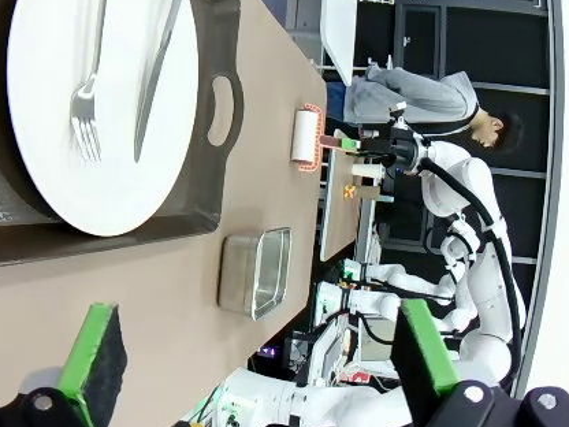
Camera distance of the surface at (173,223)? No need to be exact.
Around 503 millimeters.
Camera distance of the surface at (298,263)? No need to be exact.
Around 1143 millimeters.
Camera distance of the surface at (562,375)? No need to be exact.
Around 3778 millimeters.
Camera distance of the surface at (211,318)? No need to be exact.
Around 663 millimeters.
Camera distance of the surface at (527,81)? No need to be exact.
Around 4058 millimeters.
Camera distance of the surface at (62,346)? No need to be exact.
Around 363 millimeters.
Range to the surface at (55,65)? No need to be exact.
About 296 millimeters.
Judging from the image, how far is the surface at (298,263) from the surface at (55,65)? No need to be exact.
My estimate is 893 millimeters.
